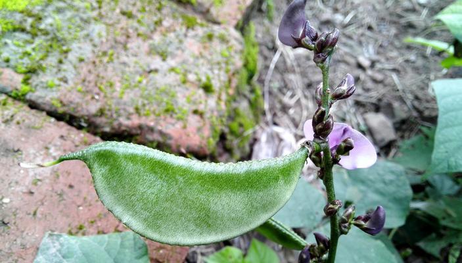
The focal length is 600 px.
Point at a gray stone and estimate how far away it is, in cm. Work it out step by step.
Location: (380, 128)
Endpoints: (369, 112), (390, 141)
Apparent size = √((390 - 369)² + (141 - 112)²) = 36 px
True size ≈ 1.7 cm
Depth = focal length × true size / apparent size = 600 × 1.7 / 36 = 28.3 cm
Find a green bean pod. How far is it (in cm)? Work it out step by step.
Location: (188, 191)
Endpoints: (44, 166), (288, 197)
Apparent size = √((288 - 44)² + (197 - 166)²) = 246 px
True size ≈ 5.4 cm
Depth = focal length × true size / apparent size = 600 × 5.4 / 246 = 13.2 cm
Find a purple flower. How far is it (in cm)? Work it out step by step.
Location: (355, 154)
Endpoints: (305, 121), (375, 160)
Apparent size = √((375 - 305)² + (160 - 121)²) = 80 px
True size ≈ 1.9 cm
Depth = focal length × true size / apparent size = 600 × 1.9 / 80 = 14.2 cm
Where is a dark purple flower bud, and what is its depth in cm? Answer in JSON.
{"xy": [371, 221], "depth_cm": 14.0}
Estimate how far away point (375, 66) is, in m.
0.32
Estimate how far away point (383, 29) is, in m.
0.33
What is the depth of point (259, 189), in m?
0.13
